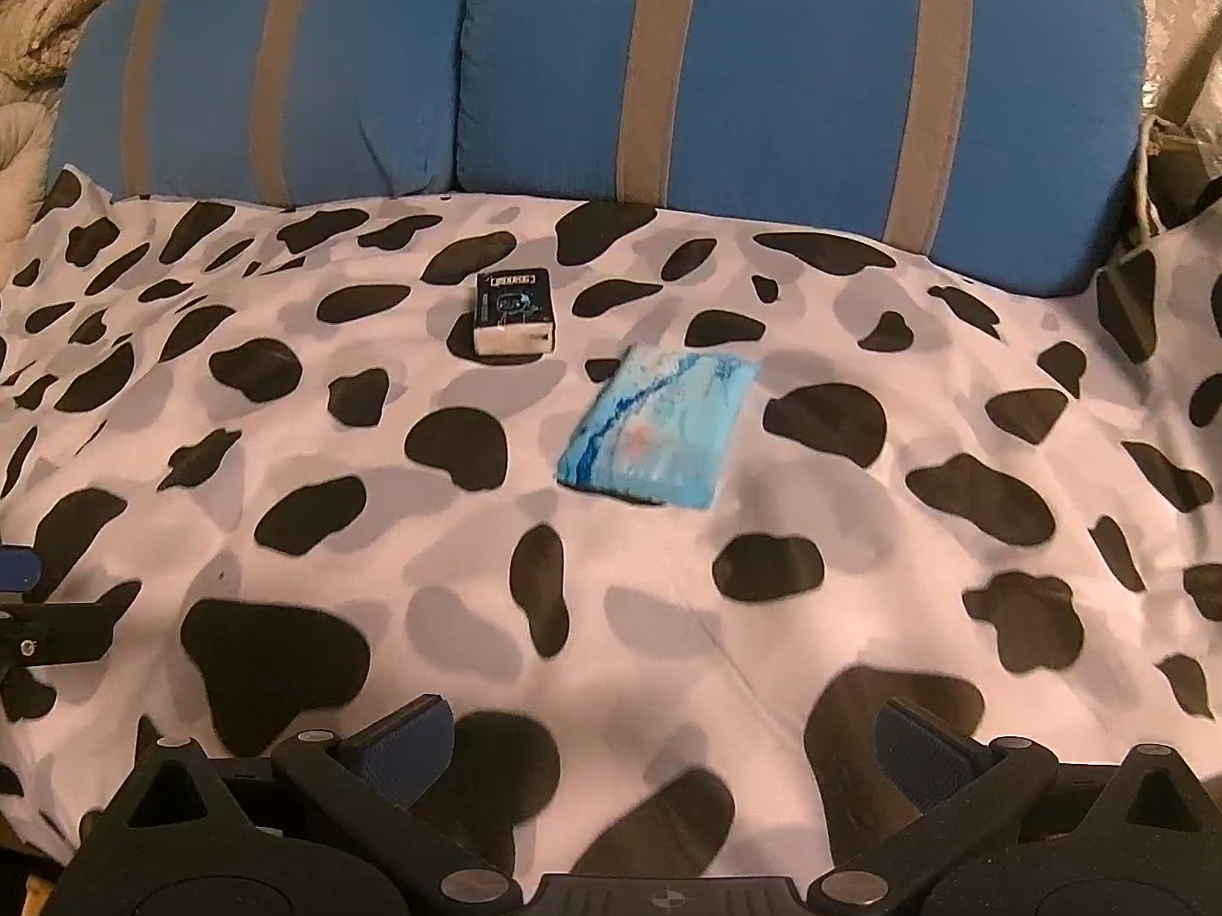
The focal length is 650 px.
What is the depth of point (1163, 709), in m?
0.228
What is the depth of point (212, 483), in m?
0.293
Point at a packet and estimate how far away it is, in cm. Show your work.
Location: (659, 429)
Endpoints: (594, 401), (729, 447)
Size in pixels = √((729 − 594)² + (447 − 401)²) = 143 px
True size ≈ 7.8 cm
Distance = focal length × true size ÷ size in pixels = 650 × 7.8 ÷ 143 = 35.5 cm
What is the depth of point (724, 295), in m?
0.428
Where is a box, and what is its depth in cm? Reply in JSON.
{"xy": [514, 311], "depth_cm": 38.0}
